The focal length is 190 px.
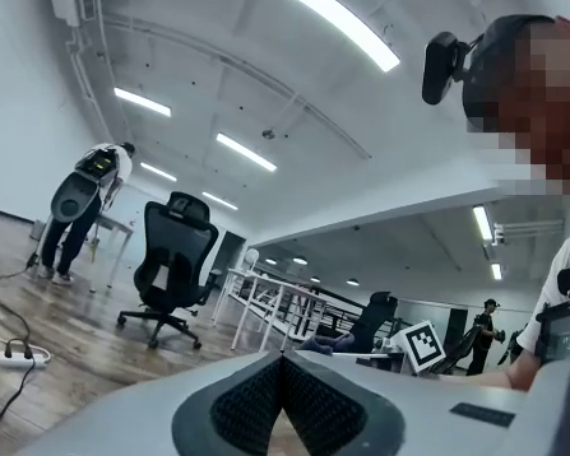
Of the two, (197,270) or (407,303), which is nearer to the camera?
(197,270)

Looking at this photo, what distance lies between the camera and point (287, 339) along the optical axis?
2.660 metres

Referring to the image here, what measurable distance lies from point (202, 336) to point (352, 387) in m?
1.998

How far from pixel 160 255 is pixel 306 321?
2.596m

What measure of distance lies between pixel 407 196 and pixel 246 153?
2.721m

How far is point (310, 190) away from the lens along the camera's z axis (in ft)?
14.567

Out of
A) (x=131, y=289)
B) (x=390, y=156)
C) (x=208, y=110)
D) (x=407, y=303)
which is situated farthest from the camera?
(x=407, y=303)

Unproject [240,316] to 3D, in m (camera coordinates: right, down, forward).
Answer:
(-0.788, 1.543, 3.082)

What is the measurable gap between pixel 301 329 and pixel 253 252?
68.66 inches

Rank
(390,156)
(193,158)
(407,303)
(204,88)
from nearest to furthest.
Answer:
1. (390,156)
2. (204,88)
3. (407,303)
4. (193,158)

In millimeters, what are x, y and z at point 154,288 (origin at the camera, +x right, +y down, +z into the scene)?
(-863, 378, 1079)

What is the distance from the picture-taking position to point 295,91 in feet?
8.970

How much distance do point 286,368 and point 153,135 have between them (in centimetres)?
646.0

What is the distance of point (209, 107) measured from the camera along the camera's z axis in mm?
3603

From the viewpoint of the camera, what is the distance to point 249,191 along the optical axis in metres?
5.773

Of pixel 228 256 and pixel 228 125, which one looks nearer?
pixel 228 125

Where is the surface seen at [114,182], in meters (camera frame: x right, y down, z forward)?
(-1.630, -0.495, 1.497)

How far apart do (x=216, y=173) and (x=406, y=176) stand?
16.626 ft

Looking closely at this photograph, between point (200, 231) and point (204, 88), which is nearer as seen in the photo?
point (200, 231)

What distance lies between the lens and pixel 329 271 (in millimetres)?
5585

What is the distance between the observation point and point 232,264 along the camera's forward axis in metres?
5.414

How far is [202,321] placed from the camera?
82.14 inches

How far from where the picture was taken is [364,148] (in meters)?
3.024
